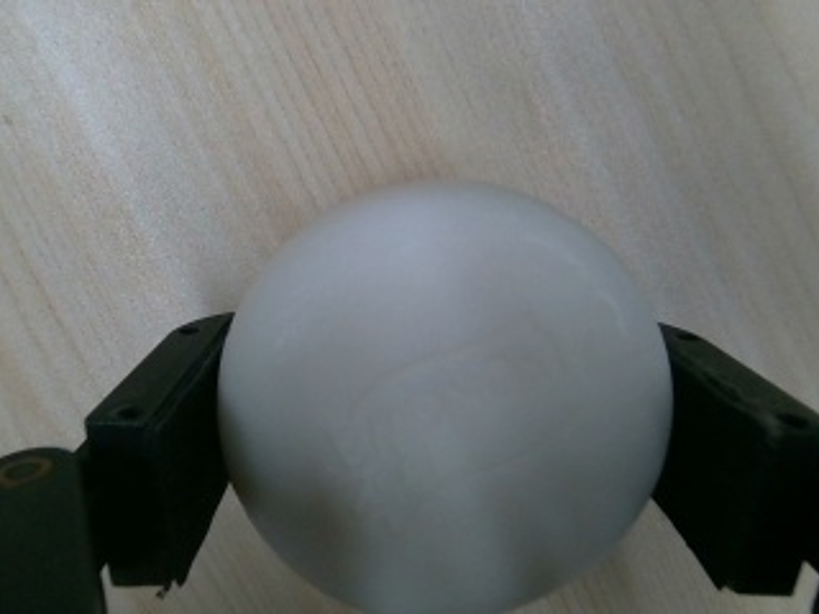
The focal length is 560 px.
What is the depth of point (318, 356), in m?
0.066
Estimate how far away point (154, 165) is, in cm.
10.3
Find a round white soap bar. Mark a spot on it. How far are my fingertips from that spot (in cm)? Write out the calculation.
Where the fingertips would meet: pixel (416, 339), depth: about 11.2 cm
Round white soap bar: pixel (446, 377), depth: about 6.5 cm
Forward = object depth - fingertip depth = 6.5 - 11.2 = -4.7 cm
Right of the fingertips: about 0.0 cm
Down from the fingertips: about 0.2 cm
Distance = sqrt(forward^2 + right^2 + down^2) = sqrt((-4.7)^2 + 0.0^2 + 0.2^2) = 4.7 cm
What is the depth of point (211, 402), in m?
0.079
